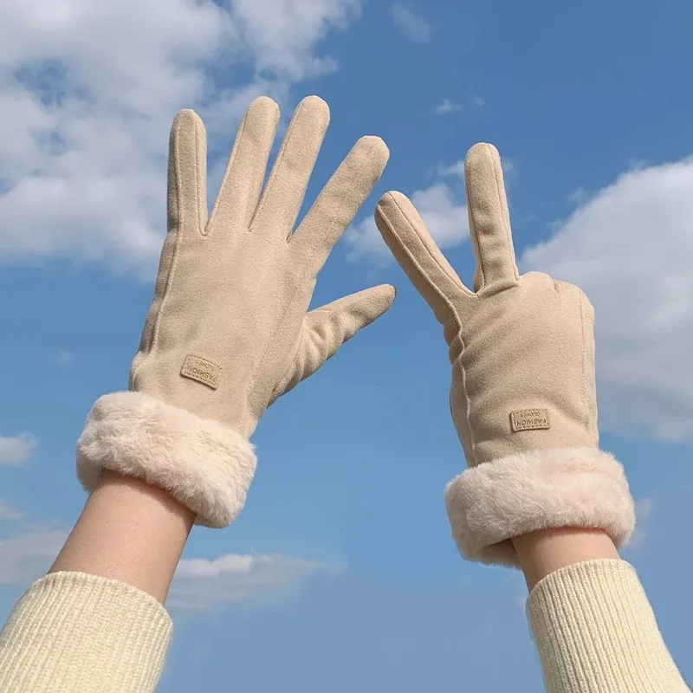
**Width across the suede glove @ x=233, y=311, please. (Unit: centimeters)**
around 11.3 cm

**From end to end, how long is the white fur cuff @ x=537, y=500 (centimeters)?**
around 9.4 cm

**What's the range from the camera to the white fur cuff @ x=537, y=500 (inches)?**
around 22.1 in

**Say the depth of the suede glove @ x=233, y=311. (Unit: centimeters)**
around 63.5 cm

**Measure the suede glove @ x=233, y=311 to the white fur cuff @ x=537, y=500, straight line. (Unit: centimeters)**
around 20.2 cm

